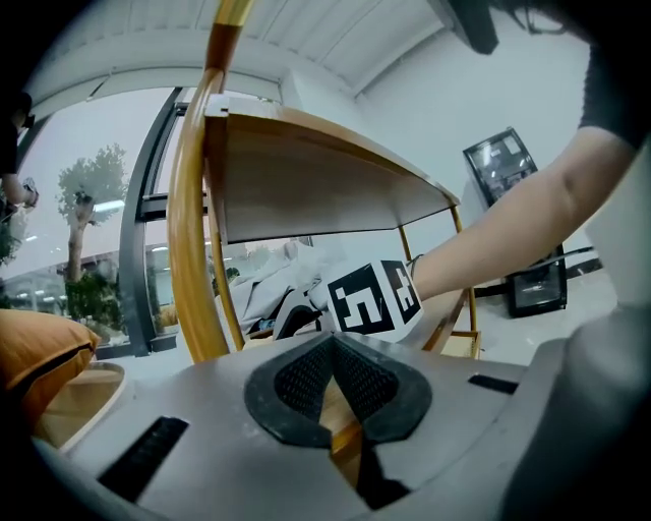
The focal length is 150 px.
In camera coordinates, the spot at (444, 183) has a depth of 104.7 centimetres.
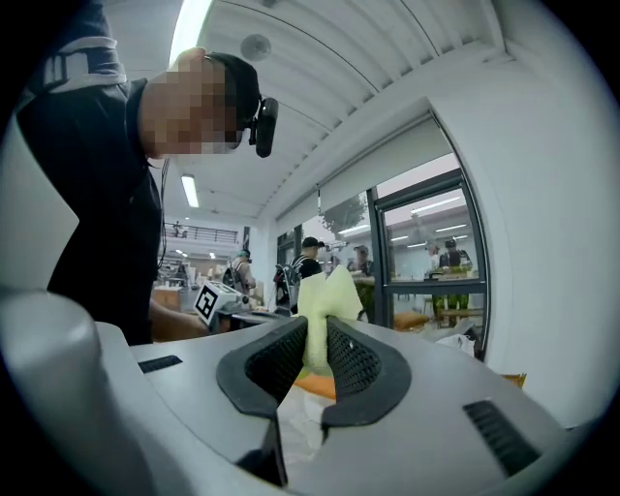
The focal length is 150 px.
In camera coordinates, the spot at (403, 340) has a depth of 6.1 centimetres.
